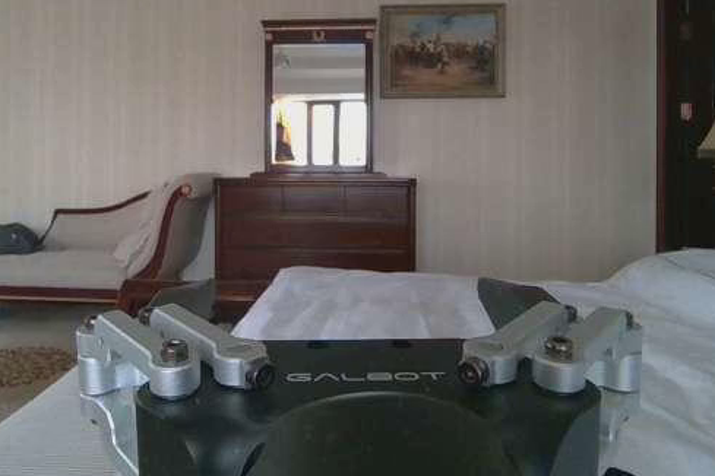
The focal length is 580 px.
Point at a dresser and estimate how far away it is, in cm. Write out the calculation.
Pixel: (348, 222)
Opposite edges: (217, 245), (414, 245)
Size in pixels = 414 - 217 = 197 px
Actual size ~ 113.4 cm
Distance = focal length * actual size / size in pixels = 580 * 113.4 / 197 = 333.9 cm
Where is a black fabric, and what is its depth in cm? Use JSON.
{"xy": [0, 238], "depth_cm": 354.8}
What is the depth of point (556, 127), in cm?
367.5
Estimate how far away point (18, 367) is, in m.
2.651
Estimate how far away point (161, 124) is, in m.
3.830
